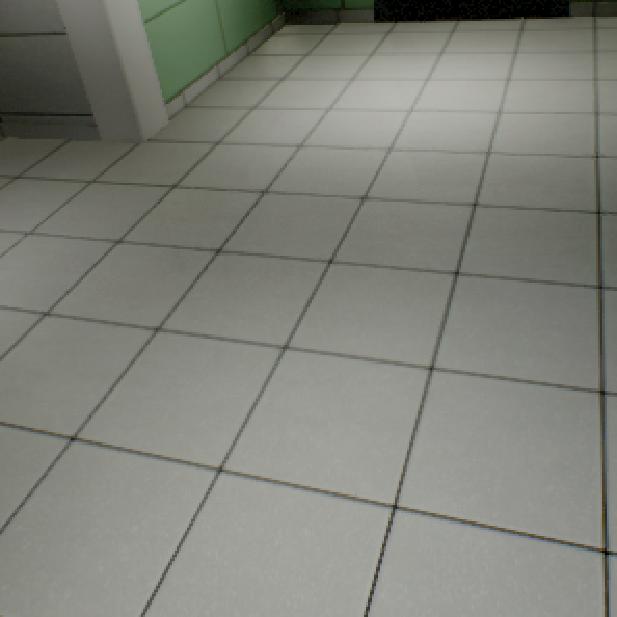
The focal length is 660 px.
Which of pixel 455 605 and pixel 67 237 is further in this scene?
pixel 67 237

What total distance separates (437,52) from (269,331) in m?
2.95

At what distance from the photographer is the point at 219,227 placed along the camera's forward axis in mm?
2974

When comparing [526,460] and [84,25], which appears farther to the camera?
[84,25]

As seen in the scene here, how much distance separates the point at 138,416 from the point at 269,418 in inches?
16.5

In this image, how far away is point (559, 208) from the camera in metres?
2.72

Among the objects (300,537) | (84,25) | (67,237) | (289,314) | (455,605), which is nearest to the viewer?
(455,605)

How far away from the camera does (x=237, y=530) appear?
1.80 m

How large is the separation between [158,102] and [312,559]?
3.01m

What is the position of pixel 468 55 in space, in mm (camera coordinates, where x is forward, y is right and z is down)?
(4301, 1095, -1739)

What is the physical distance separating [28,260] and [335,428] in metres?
1.73

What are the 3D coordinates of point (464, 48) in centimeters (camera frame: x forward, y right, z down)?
(441, 110, -183)

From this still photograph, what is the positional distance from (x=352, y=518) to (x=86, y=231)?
6.45ft

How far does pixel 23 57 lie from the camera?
3.75 m

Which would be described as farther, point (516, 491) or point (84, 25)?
point (84, 25)

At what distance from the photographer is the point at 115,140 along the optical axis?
153 inches

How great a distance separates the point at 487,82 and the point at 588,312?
7.17 feet

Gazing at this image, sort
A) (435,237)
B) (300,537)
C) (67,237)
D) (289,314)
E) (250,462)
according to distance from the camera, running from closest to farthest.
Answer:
(300,537), (250,462), (289,314), (435,237), (67,237)

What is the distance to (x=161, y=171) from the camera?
350 centimetres

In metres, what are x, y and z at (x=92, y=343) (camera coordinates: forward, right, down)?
(2.46, -0.77, 0.11)

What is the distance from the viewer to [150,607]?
168 centimetres

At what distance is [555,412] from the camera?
1.93 meters

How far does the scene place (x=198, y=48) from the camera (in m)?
4.27
